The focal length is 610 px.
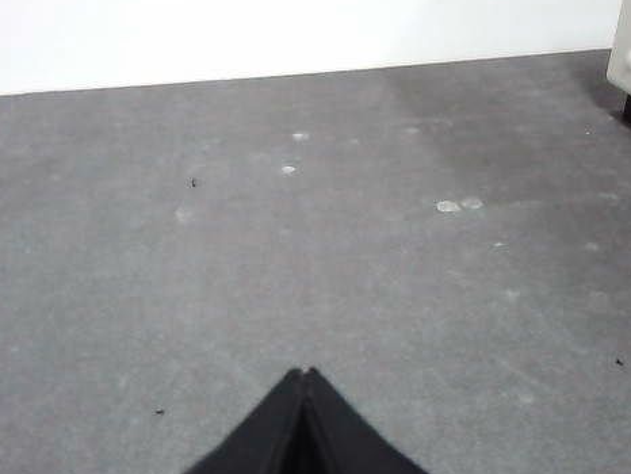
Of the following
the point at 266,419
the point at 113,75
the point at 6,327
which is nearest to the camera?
the point at 266,419

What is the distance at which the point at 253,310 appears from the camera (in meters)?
0.341

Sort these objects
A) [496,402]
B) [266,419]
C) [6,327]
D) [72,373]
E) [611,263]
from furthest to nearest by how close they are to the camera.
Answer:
[611,263] → [6,327] → [72,373] → [496,402] → [266,419]

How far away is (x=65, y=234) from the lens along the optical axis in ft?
1.374

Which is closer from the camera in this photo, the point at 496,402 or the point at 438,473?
the point at 438,473

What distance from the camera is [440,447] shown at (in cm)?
25.6

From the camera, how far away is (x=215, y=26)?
0.682m

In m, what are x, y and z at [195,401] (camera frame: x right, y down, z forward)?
(-0.056, 0.077, 0.283)

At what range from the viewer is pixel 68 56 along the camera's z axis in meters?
0.676

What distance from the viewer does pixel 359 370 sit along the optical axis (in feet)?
0.975

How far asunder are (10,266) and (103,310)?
0.287ft

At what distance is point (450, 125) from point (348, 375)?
336 millimetres

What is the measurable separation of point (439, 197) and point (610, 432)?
0.222m

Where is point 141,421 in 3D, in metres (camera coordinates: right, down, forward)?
(-0.079, 0.084, 0.274)

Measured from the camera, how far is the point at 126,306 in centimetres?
34.7

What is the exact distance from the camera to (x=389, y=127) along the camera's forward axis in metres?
0.568

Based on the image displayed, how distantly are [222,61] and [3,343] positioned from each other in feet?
1.511

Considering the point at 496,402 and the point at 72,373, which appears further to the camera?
the point at 72,373

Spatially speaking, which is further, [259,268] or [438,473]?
[259,268]

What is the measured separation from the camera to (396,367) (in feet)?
0.976

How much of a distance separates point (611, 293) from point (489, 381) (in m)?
0.105

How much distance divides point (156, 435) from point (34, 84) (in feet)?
1.791

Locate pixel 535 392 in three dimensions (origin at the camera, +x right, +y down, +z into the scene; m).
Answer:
(0.101, 0.071, 0.281)
